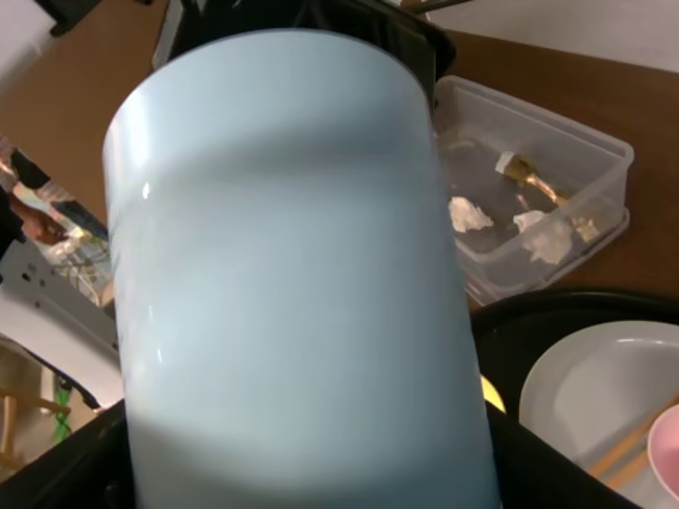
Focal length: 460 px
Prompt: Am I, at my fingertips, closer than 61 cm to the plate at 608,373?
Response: Yes

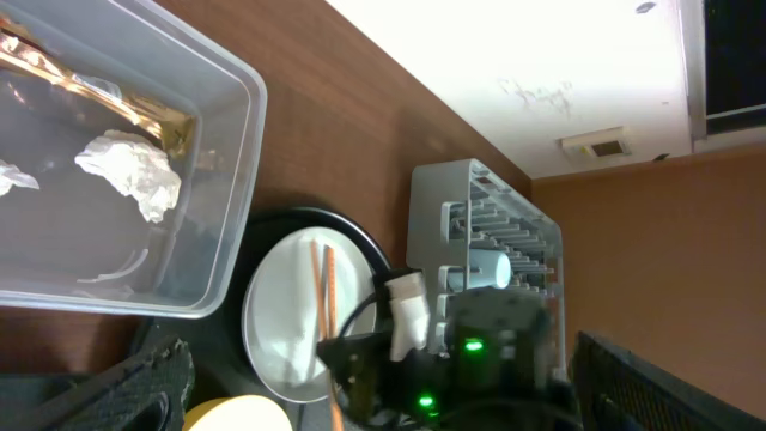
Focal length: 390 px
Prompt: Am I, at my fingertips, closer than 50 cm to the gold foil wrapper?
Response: Yes

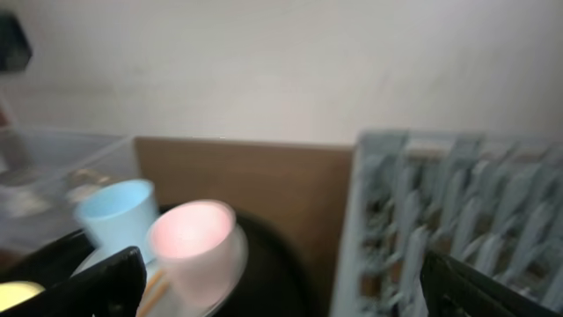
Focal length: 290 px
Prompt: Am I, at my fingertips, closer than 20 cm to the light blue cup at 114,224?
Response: No

